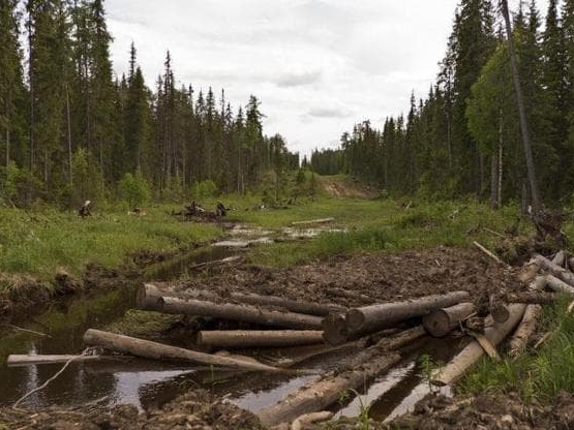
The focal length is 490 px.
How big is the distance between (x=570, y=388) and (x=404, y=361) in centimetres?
320

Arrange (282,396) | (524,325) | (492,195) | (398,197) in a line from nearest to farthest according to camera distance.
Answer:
(282,396) < (524,325) < (492,195) < (398,197)

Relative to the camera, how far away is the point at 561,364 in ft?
18.7

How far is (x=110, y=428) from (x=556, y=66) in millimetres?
40684

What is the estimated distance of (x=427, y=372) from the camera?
6116 mm

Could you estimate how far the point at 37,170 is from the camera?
34.7m

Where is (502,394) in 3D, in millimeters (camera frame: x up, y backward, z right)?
(-1826, -4979, 2188)

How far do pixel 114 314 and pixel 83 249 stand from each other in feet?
16.7

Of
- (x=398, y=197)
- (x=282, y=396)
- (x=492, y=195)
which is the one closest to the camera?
(x=282, y=396)

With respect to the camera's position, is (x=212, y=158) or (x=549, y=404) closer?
(x=549, y=404)

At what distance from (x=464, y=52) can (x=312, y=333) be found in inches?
1364

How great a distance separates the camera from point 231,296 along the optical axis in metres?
9.97

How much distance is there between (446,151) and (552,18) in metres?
13.9

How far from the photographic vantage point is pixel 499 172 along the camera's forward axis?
112ft

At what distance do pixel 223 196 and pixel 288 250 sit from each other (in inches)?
1469

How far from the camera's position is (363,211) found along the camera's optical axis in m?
54.5

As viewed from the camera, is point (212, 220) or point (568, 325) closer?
point (568, 325)

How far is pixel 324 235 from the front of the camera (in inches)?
793

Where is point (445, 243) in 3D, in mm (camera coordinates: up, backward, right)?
(-1105, -19040, 6144)

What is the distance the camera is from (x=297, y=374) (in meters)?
7.69

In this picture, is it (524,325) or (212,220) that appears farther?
(212,220)

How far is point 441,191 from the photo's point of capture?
4676cm

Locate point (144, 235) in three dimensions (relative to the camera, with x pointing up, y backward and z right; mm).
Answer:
(-877, -21529, -6199)
